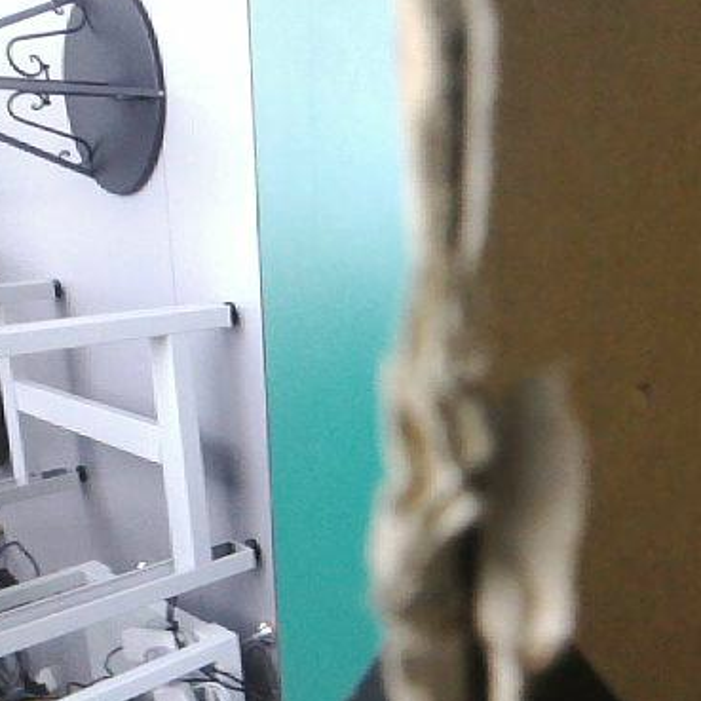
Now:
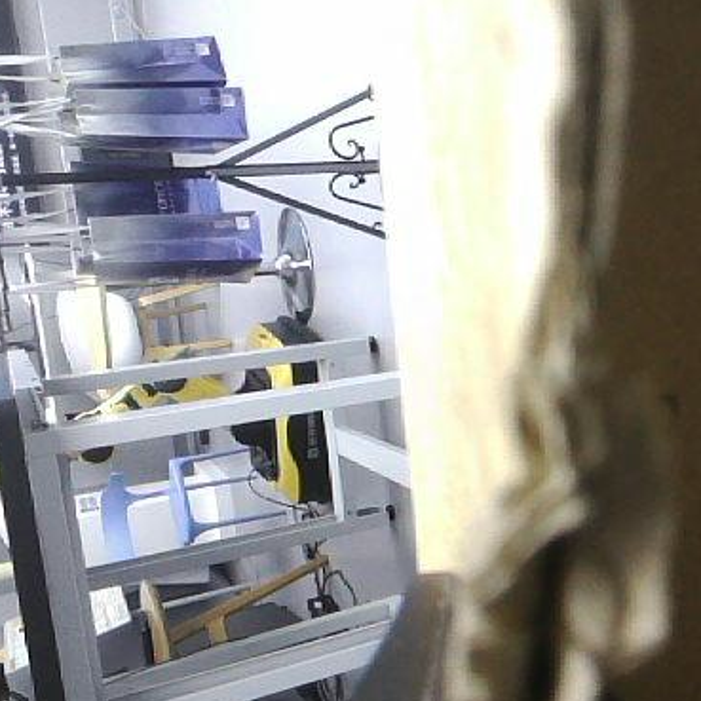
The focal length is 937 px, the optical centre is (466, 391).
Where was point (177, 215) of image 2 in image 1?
out of view
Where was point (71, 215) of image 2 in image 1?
out of view
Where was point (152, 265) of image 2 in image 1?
out of view
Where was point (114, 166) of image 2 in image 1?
out of view
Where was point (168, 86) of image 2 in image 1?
out of view
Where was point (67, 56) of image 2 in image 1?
out of view
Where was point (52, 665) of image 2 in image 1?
out of view
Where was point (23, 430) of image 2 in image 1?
out of view
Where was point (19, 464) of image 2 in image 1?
out of view
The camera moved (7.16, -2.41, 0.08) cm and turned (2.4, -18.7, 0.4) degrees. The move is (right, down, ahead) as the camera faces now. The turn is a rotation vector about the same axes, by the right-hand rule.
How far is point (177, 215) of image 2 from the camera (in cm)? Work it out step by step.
Match in image 1: out of view, so can't triangulate
Depth ≈ 354.6 cm
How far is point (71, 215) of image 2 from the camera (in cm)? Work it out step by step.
Match in image 1: out of view, so can't triangulate
Depth ≈ 357.2 cm
